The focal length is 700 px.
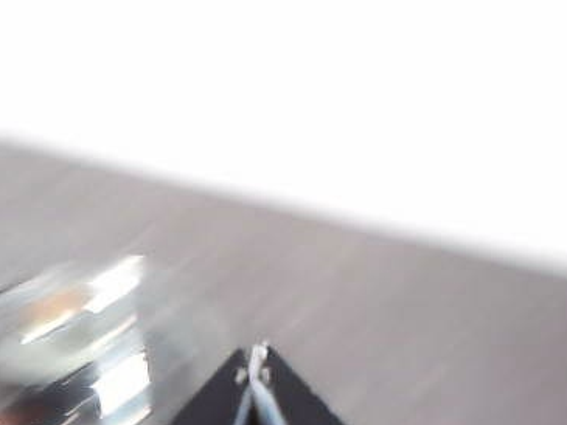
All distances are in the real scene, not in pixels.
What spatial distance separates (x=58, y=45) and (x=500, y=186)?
65.5 centimetres

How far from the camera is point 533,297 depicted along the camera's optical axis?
2.581 feet

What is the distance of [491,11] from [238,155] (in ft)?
1.278

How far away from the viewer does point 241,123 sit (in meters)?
0.970

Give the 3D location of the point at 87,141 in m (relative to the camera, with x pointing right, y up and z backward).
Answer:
(-0.308, 0.111, -1.094)

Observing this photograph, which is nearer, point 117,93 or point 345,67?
point 345,67

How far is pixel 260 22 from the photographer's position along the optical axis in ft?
2.909

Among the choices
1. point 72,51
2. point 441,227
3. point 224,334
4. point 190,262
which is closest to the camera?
point 224,334

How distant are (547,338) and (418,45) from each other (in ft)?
1.164

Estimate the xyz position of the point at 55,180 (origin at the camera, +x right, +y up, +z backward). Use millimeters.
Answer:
(-327, 46, -994)

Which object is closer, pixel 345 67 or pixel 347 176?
pixel 345 67

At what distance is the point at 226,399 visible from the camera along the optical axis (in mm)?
105

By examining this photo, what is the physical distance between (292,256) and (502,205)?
266 mm

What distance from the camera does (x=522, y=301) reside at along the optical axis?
77.8 cm

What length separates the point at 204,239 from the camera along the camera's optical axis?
2.860 ft

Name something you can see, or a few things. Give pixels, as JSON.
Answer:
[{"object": "lid", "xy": [56, 374]}]

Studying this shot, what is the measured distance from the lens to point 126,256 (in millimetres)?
839

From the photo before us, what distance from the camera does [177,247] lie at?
0.858 metres
